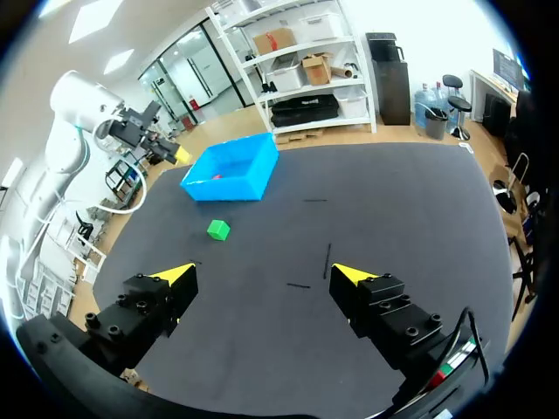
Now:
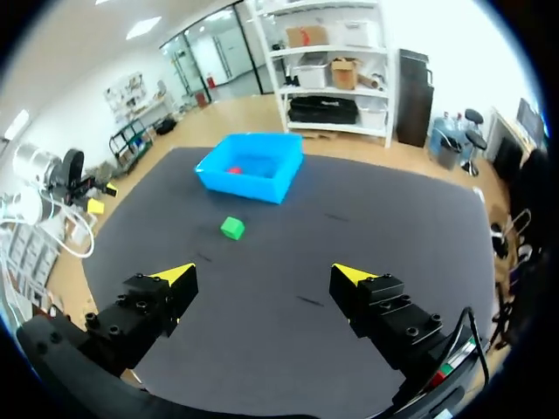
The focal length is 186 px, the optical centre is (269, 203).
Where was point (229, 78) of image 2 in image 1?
[210, 97]
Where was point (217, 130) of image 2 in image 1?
hidden
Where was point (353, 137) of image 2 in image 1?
[339, 130]
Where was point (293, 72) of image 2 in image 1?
[268, 79]
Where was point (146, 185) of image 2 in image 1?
[141, 209]
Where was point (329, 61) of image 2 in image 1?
[300, 60]
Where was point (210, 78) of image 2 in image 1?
[192, 101]
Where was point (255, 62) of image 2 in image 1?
[232, 77]
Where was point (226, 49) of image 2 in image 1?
[202, 69]
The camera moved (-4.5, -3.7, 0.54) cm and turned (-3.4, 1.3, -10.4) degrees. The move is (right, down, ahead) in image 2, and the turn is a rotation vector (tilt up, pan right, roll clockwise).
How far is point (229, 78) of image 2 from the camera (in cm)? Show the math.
In image 1: (210, 97)
Lens distortion: too large to triangulate
Depth ≈ 330.2 cm
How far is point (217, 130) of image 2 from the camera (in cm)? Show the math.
In image 1: hidden, so can't triangulate
Depth ≈ 254.4 cm
